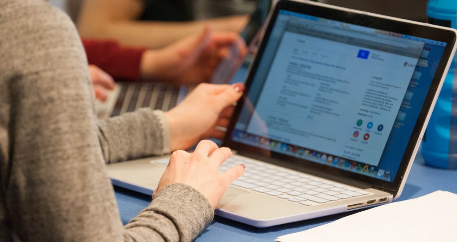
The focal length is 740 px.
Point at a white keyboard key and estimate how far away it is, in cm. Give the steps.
Location: (313, 198)
Opposite edges: (298, 196), (327, 201)
Apparent size = sqrt((327 - 298)**2 + (201 - 196)**2) = 29 px
Physical size ~ 3.1 cm
Depth = focal length * physical size / apparent size = 740 * 3.1 / 29 = 79.1 cm
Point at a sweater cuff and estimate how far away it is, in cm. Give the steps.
Location: (164, 131)
Opposite edges: (160, 110), (168, 152)
Apparent size = sqrt((168 - 160)**2 + (152 - 110)**2) = 43 px
Physical size ~ 5.5 cm
Depth = focal length * physical size / apparent size = 740 * 5.5 / 43 = 94.7 cm
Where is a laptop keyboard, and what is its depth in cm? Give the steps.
Location: (287, 182)
Opposite edges: (154, 161), (369, 194)
Apparent size = sqrt((369 - 154)**2 + (194 - 161)**2) = 218 px
Physical size ~ 24.5 cm
Depth = focal length * physical size / apparent size = 740 * 24.5 / 218 = 83.2 cm
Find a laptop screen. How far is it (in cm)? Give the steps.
Location: (337, 94)
Opposite edges: (244, 101), (429, 86)
Apparent size = sqrt((429 - 244)**2 + (101 - 86)**2) = 186 px
Physical size ~ 21.9 cm
Depth = focal length * physical size / apparent size = 740 * 21.9 / 186 = 87.1 cm
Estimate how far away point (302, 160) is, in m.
0.880
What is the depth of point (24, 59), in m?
0.625
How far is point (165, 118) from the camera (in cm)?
94.5
